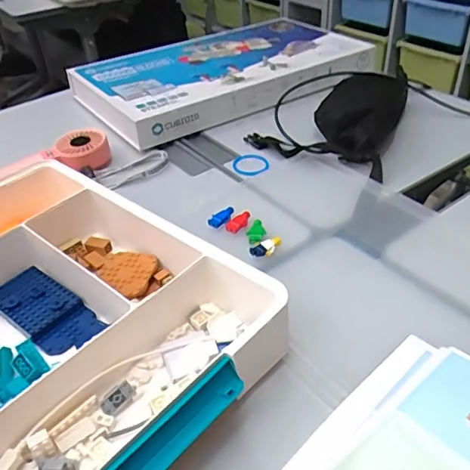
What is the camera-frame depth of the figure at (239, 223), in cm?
63.7
